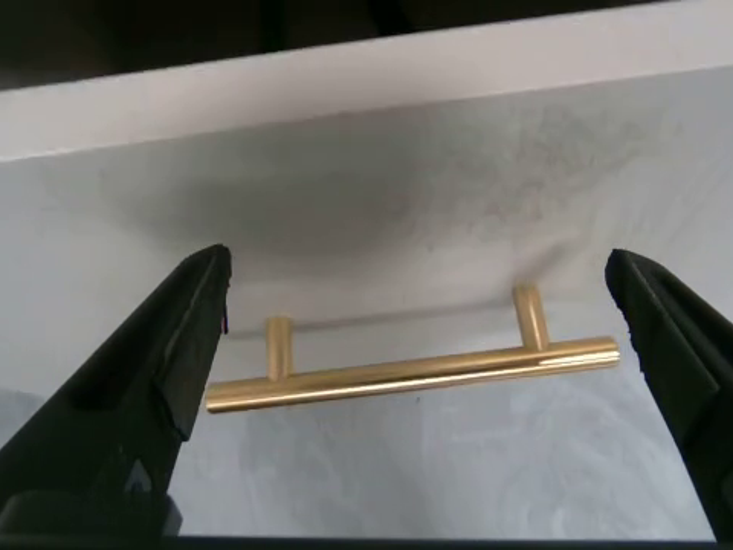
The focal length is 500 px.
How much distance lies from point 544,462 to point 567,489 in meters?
0.037

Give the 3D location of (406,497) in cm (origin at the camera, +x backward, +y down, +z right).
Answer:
(-57.4, 25.7, 4.7)

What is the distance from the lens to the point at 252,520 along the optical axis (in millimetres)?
589

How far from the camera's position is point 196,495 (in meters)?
0.592

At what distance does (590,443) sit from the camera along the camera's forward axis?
0.565 m

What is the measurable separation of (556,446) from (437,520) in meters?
0.161

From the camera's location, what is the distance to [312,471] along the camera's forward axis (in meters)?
0.597

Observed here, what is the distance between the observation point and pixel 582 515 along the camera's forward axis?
54.0cm

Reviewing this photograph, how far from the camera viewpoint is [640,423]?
564 millimetres

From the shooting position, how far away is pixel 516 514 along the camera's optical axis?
1.805 ft

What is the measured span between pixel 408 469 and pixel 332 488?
93 mm

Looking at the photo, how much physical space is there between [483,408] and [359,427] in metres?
0.152

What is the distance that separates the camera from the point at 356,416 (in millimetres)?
615

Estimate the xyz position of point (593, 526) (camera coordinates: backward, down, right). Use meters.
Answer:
(-0.534, 0.275, 0.248)

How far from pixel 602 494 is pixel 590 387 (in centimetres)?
11.8

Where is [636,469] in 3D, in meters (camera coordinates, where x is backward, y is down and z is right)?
(-0.548, 0.219, 0.304)

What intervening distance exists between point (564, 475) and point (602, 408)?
0.091 m

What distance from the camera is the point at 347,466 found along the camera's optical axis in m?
0.597
